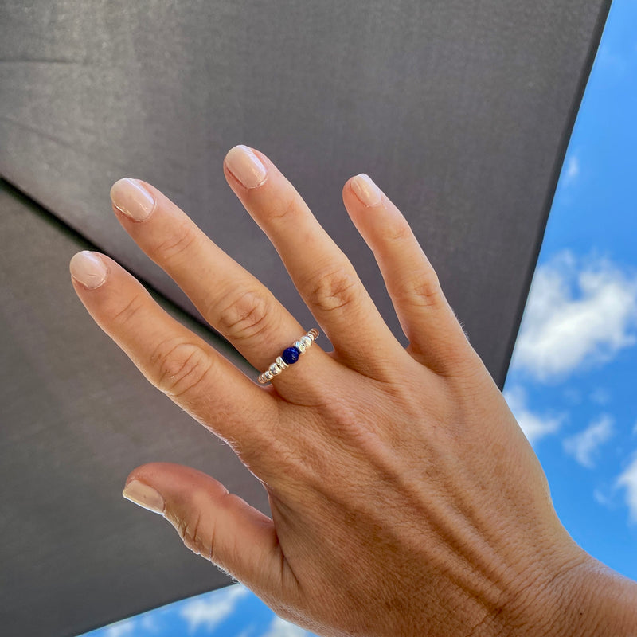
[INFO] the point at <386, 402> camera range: 24.1 centimetres
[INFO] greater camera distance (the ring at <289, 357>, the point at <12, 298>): The point at <12, 298>
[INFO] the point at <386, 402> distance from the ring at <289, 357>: 3.2 centimetres
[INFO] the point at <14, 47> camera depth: 25.0 centimetres
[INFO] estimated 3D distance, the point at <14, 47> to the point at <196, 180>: 6.9 centimetres
